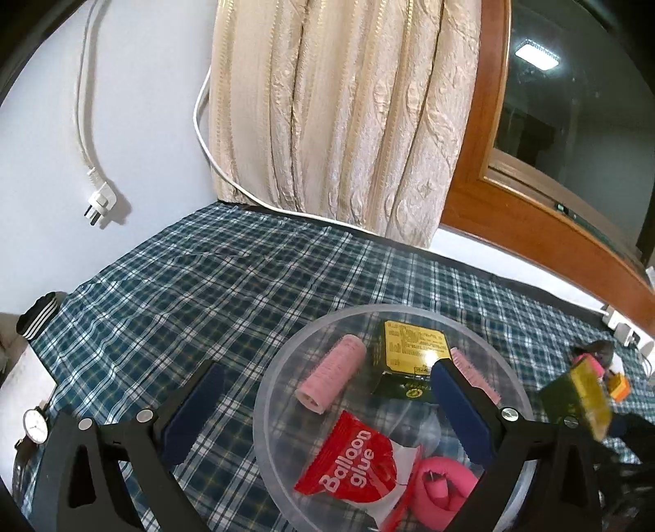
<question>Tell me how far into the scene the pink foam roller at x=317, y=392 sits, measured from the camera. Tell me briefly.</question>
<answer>I'd say 16.6 cm.</answer>
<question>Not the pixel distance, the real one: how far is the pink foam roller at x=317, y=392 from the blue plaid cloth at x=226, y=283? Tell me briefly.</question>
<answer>17.4 cm</answer>
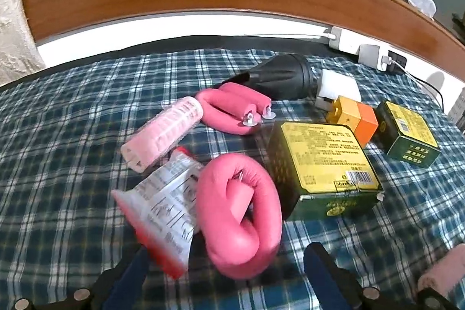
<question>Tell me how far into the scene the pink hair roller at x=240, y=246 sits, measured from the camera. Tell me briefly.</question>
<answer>I'd say 10.0 cm.</answer>
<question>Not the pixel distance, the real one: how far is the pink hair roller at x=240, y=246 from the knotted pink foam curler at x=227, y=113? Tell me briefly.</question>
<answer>12.4 cm</answer>
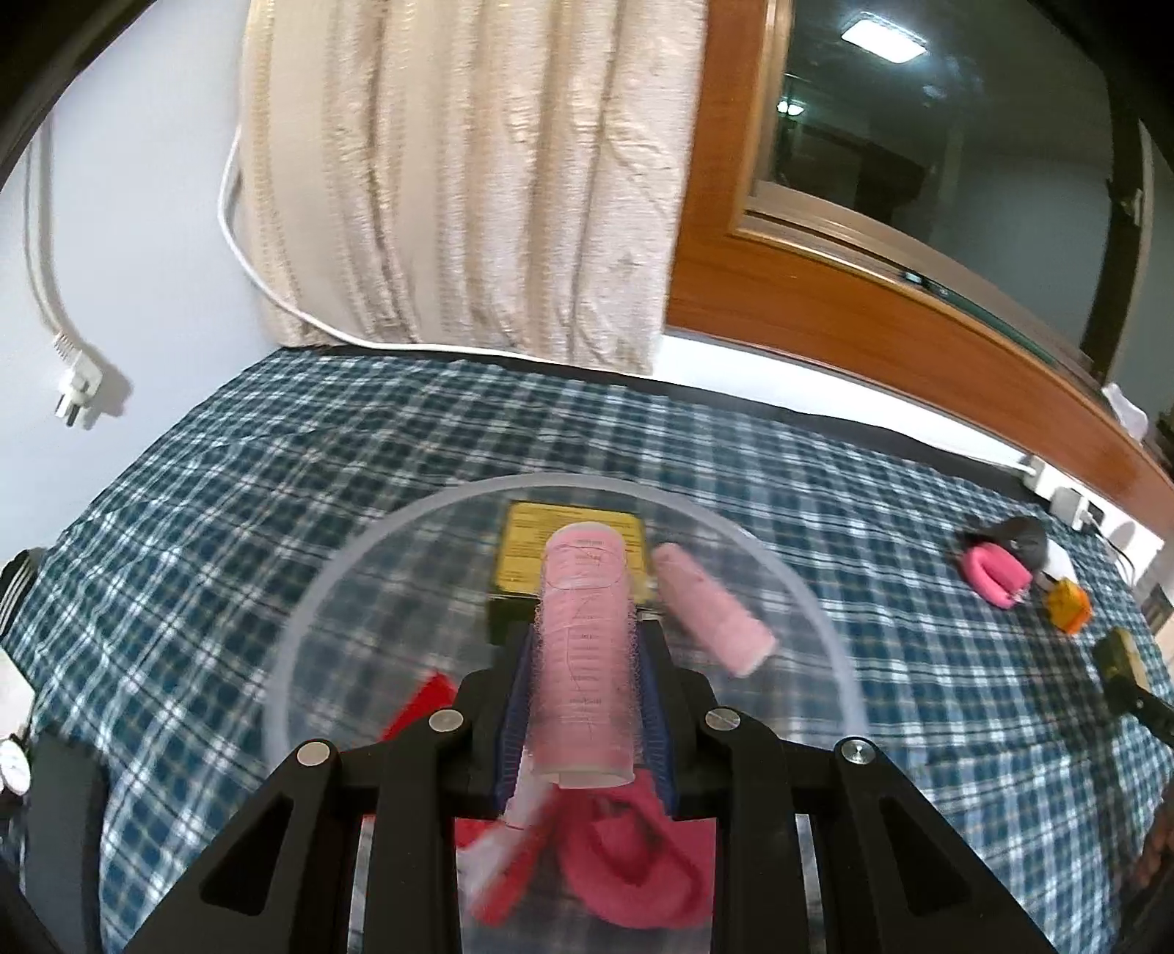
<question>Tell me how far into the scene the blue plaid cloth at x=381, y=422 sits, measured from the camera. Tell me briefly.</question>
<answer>I'd say 31.0 cm.</answer>
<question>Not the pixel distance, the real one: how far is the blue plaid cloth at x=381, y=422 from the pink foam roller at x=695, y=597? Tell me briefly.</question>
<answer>25.8 cm</answer>
